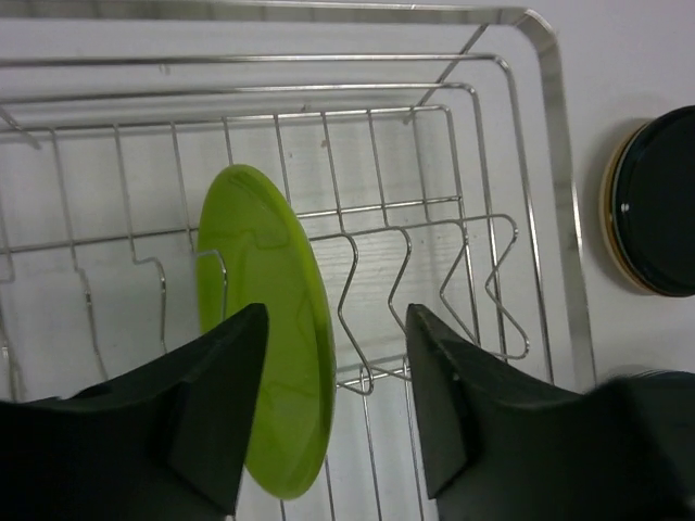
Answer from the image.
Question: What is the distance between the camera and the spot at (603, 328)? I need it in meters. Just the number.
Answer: 0.342

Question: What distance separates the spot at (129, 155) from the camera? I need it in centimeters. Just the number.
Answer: 24.8

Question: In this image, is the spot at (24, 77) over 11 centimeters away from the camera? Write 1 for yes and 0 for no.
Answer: 1

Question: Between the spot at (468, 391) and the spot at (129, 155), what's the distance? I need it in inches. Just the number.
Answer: 9.7

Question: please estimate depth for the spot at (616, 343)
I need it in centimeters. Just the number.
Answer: 34.5

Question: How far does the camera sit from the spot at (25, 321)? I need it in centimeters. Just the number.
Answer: 23.4

